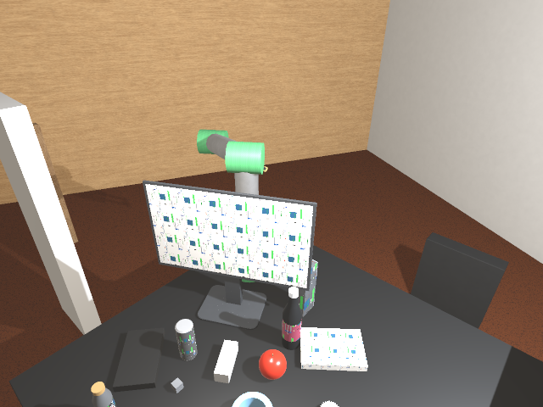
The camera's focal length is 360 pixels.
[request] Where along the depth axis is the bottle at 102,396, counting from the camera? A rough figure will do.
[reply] about 887 mm
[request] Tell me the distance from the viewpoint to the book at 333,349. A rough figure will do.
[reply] about 1121 mm
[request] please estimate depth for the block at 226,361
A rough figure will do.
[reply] about 1065 mm
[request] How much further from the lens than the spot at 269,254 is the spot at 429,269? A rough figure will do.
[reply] about 1312 mm
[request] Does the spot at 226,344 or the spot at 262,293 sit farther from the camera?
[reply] the spot at 262,293
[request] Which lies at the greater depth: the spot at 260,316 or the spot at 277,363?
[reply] the spot at 260,316
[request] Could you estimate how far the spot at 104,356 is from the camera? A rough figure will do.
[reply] about 1120 mm
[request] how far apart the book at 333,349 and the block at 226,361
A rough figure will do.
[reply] about 332 mm
